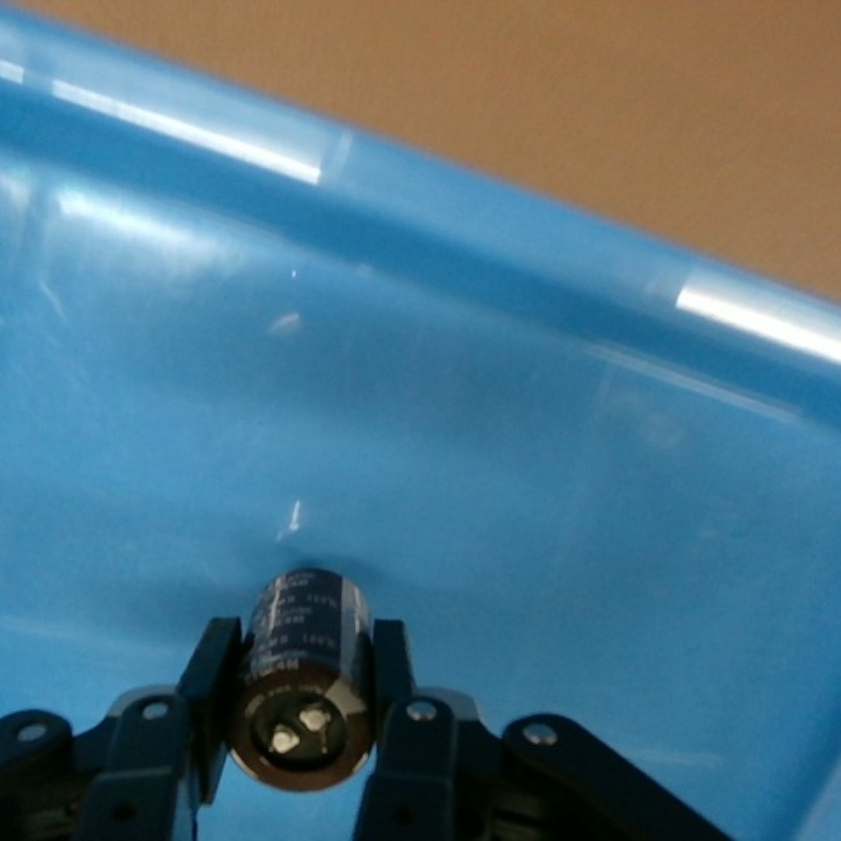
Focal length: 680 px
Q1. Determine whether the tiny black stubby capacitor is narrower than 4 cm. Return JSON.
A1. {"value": true}

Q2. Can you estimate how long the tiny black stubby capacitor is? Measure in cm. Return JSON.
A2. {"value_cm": 4.9}

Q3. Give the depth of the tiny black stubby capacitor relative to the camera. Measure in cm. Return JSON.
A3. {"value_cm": 12.9}

